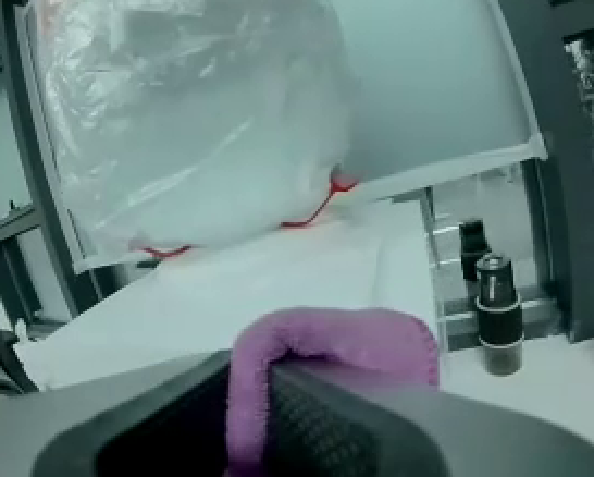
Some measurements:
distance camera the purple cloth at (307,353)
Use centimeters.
10.5
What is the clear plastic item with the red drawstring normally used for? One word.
Storage
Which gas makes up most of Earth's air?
Nitrogen
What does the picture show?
A gripper's view of a fuzzy purple strip, a clear plastic bag with red edging on a white surface, and dark bottle-like objects on the right.
